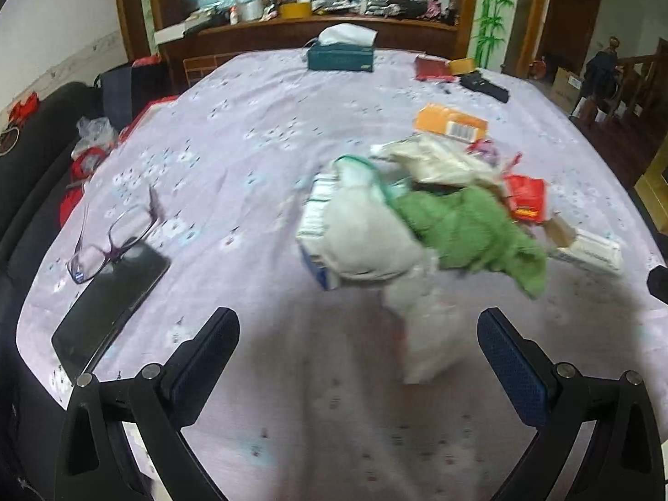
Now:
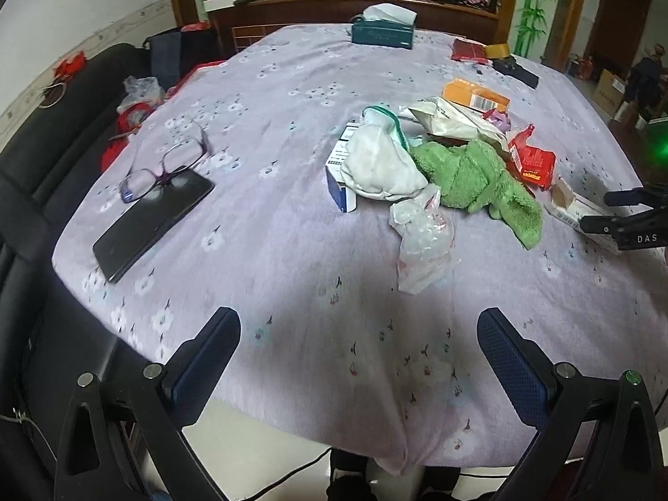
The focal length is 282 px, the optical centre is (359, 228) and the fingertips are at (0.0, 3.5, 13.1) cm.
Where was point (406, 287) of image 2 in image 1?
[415, 380]
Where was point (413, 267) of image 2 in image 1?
[423, 362]
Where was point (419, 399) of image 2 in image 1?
[445, 489]
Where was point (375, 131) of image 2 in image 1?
[357, 196]
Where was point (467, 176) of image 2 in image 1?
[469, 234]
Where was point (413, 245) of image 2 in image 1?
[419, 337]
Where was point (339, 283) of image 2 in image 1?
[336, 384]
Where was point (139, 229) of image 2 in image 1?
[95, 321]
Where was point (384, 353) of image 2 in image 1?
[402, 455]
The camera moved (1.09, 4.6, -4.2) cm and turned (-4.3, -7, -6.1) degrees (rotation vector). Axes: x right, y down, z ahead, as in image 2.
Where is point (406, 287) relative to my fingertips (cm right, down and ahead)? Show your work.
Match in image 1: (415, 380)
Lens distortion: too large to triangulate
Depth: about 20.9 cm
Right of the camera: about 3.6 cm
Down from the camera: about 4.5 cm
From the fingertips = (right, down, depth) - fingertips = (3.6, 4.5, 20.9) - (0.0, 3.5, 13.1) = (3.6, 1.0, 7.8) cm
Between the fingers? no
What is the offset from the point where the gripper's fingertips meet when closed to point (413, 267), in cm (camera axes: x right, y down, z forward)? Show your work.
Match in image 1: (423, 362)
Lens distortion: too large to triangulate
Depth: about 20.3 cm
Right of the camera = (x - centre x) * depth / focal length = (413 - 359) * 20.3 / 282 = 3.9 cm
Down from the camera = (y - centre y) * depth / focal length = (267 - 228) * 20.3 / 282 = 2.8 cm
From the fingertips = (right, down, depth) - fingertips = (3.9, 2.8, 20.3) - (0.0, 3.5, 13.1) = (3.9, -0.7, 7.2) cm
Between the fingers? no
